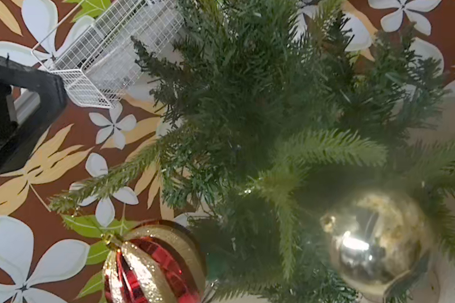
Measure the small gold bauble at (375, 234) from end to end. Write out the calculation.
True size ≈ 7.1 cm
Endpoints: (350, 197), (411, 285)
Apparent size = sqrt((411 - 350)^2 + (285 - 197)^2) = 107 px
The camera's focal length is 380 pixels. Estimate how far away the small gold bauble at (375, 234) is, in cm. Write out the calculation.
Depth = focal length * true size / apparent size = 380 * 7.1 / 107 = 25.2 cm
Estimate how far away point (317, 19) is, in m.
0.29
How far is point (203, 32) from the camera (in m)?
0.29
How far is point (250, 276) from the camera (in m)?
0.28
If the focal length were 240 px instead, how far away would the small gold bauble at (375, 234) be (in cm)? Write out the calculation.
Depth = focal length * true size / apparent size = 240 * 7.1 / 107 = 15.9 cm
